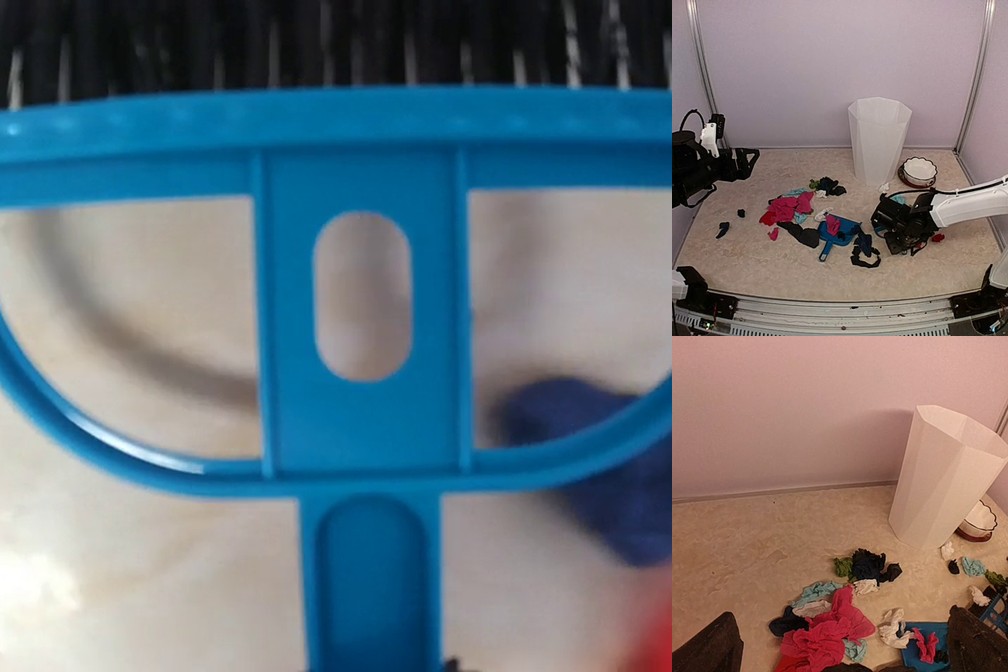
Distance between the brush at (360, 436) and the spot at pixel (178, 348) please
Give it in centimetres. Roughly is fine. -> 4 cm.
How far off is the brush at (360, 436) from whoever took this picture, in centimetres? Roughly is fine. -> 8 cm.
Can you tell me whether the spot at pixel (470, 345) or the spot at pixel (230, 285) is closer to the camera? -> The spot at pixel (470, 345).
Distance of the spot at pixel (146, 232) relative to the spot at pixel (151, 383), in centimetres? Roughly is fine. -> 2 cm.
